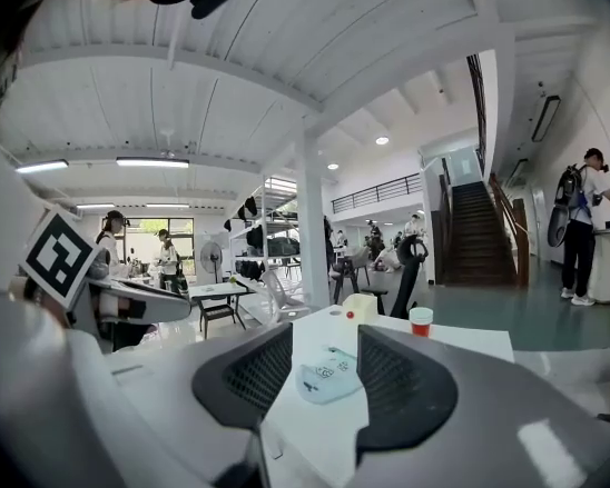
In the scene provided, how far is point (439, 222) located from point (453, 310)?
1.536 meters

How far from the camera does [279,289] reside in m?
1.754

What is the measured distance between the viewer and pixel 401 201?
14.753 ft

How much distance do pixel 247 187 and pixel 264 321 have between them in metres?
3.359

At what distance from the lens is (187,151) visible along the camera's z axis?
2.438 metres

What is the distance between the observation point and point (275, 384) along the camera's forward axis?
3.40 inches

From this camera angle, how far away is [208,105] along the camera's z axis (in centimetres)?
156.6

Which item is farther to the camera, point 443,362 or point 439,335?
point 439,335

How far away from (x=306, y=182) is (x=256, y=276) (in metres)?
1.328

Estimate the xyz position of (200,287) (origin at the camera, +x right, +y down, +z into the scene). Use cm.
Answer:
(-142.1, 58.4, 208.3)

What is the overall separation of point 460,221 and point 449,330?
4.221 metres

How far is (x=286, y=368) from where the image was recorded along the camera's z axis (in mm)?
99

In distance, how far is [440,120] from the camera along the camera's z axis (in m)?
2.751

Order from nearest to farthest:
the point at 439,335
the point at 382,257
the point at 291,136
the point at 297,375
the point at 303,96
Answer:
the point at 297,375 → the point at 439,335 → the point at 303,96 → the point at 291,136 → the point at 382,257

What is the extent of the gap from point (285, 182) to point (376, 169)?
2991 millimetres

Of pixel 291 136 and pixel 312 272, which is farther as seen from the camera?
pixel 291 136

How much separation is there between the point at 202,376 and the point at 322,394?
359 millimetres

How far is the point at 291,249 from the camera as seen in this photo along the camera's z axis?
6.763 feet

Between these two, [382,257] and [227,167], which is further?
[382,257]

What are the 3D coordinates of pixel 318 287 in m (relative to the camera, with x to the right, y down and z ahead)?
(0.163, 0.522, 1.960)

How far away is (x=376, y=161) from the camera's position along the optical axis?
4859 mm

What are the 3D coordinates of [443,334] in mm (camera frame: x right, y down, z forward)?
(458, 310, 410)

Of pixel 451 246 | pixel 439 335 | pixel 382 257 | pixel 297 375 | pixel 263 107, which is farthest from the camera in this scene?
pixel 382 257
